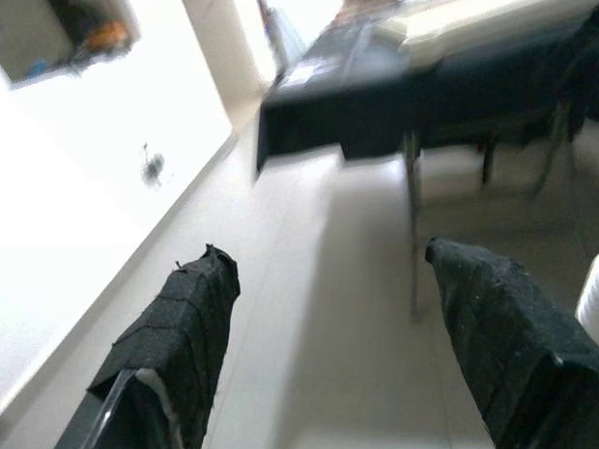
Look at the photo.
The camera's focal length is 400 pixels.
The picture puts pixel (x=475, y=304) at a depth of 81mm.
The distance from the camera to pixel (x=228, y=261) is 102mm.
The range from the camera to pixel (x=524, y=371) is 65mm.
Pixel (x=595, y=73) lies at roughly 574mm from the camera.
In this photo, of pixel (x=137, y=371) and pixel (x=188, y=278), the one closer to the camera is pixel (x=137, y=371).
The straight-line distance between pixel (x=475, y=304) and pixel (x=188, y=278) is 60mm.
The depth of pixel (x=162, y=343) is 66mm.
